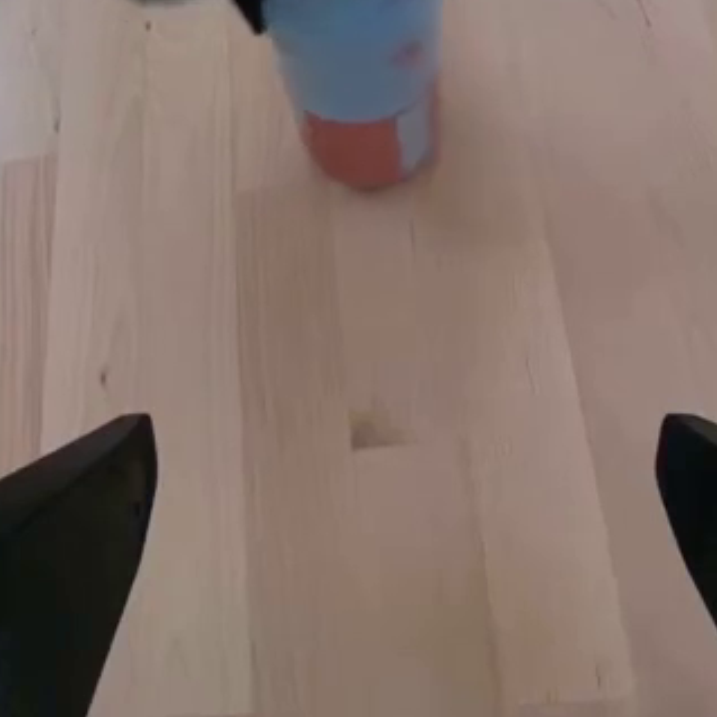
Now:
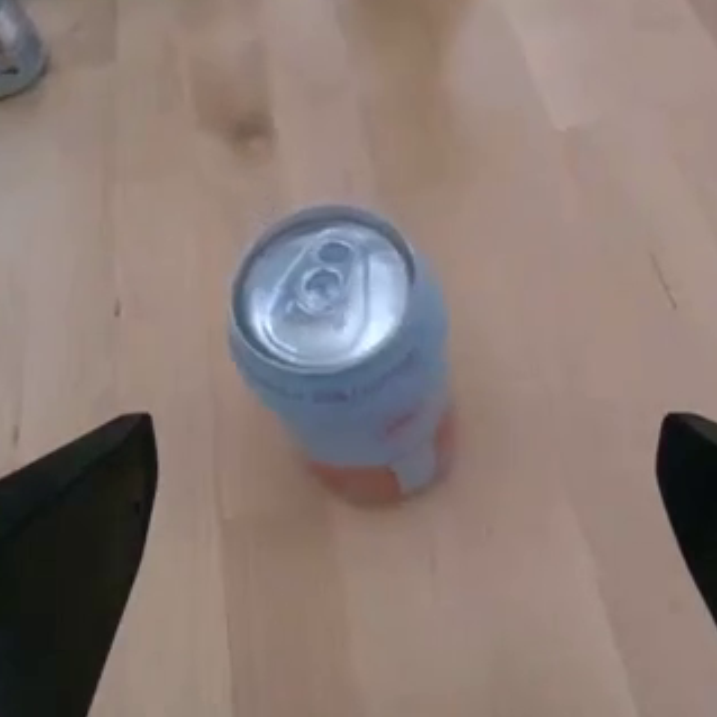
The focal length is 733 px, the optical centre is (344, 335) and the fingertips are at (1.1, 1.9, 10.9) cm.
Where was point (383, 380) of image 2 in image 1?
out of view
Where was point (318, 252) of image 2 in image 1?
out of view
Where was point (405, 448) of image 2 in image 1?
[405, 97]
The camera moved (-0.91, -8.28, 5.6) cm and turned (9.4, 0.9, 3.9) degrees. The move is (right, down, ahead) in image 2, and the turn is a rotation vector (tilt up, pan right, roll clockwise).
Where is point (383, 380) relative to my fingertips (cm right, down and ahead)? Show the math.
In image 1: out of view, so can't triangulate
Depth ~ 20.2 cm
Right of the camera = (x - centre x) * depth / focal length = (383 - 344) * 20.2 / 733 = 1.1 cm
Down from the camera = (y - centre y) * depth / focal length = (380 - 335) * 20.2 / 733 = 1.2 cm
Offset = (right, down, depth) - fingertips = (1.1, 1.2, 20.2) - (1.1, 1.9, 10.9) = (0.0, -0.7, 9.3) cm
Is that point where the fingertips would close? no
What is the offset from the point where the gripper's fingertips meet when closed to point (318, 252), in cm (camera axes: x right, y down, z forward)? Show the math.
In image 1: out of view, so can't triangulate
Depth ~ 21.2 cm
Right of the camera = (x - centre x) * depth / focal length = (318 - 344) * 21.2 / 733 = -0.8 cm
Down from the camera = (y - centre y) * depth / focal length = (252 - 335) * 21.2 / 733 = -2.4 cm
Offset = (right, down, depth) - fingertips = (-0.8, -2.4, 21.2) - (1.1, 1.9, 10.9) = (-1.9, -4.3, 10.3) cm
Is that point where the fingertips would close? no
